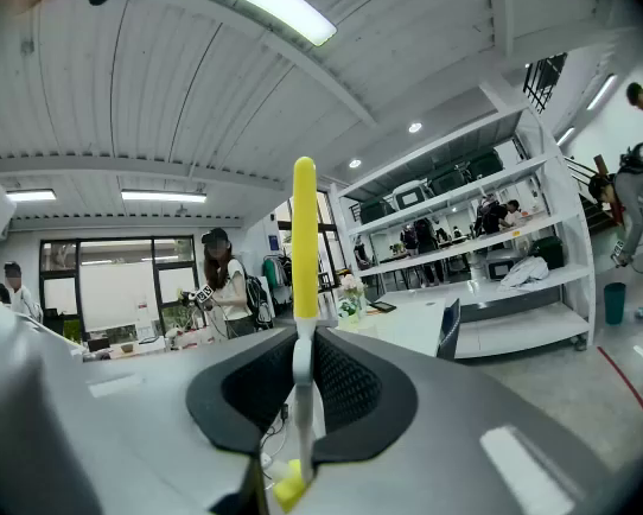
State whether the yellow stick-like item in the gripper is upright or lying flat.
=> Upright
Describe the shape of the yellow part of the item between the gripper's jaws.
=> It is a long, narrow bar with a rounded end.
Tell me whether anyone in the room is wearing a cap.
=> Yes, someone is.
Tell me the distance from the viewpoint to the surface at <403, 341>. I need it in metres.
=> 0.7 metres.
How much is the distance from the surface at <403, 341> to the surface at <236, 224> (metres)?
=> 4.6 metres.
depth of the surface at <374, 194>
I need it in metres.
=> 2.1 metres.
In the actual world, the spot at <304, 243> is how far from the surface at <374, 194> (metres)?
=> 2.2 metres.
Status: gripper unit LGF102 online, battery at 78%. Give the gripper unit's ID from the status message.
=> LGF102
